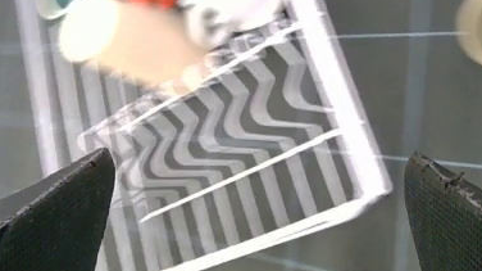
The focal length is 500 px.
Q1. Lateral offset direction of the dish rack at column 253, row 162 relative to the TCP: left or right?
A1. The dish rack? left.

